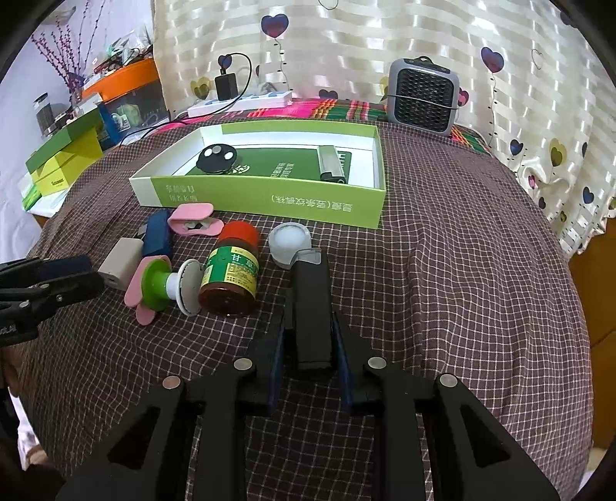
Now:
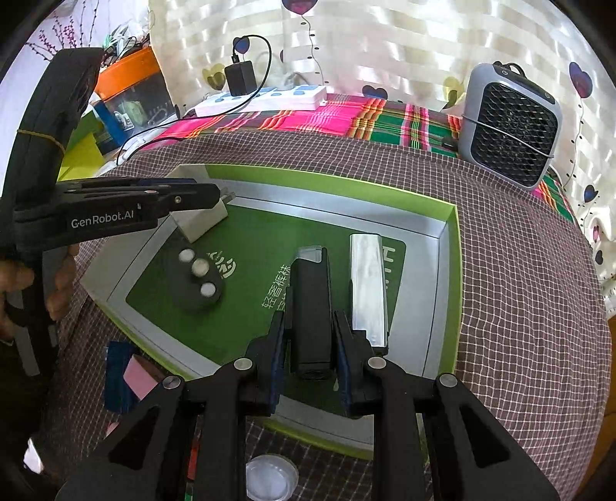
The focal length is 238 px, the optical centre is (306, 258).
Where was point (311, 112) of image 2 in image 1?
[282, 108]
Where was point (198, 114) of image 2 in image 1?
[190, 115]
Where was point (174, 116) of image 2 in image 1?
[166, 119]
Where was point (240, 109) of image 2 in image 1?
[226, 109]
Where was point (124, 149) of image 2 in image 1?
[123, 144]
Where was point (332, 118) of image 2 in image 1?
[298, 110]
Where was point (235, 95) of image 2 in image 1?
[222, 100]
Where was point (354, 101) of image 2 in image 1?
[313, 100]
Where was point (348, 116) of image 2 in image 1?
[309, 108]
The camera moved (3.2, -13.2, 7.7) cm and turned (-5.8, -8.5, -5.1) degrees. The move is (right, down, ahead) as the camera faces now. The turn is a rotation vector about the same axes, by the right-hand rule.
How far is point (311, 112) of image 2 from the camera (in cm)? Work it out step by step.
Match in image 1: (282, 108)
Lens distortion: too large to triangulate
Estimated depth ≈ 31.4 cm
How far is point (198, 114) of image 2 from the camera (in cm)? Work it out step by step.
Match in image 1: (190, 115)
Lens distortion: too large to triangulate
Estimated depth ≈ 37.7 cm
